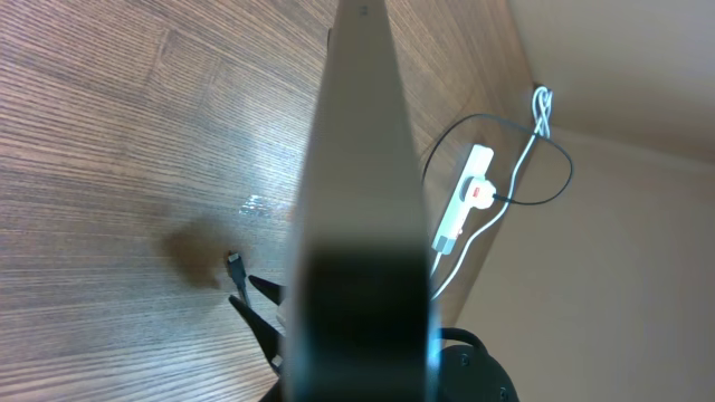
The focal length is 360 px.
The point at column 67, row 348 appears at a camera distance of 0.236 metres.
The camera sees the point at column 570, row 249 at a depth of 0.880 metres.
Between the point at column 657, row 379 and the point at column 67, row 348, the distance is 1.022 metres.
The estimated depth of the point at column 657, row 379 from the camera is 0.764 metres.
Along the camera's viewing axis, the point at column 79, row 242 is 0.219 metres out.
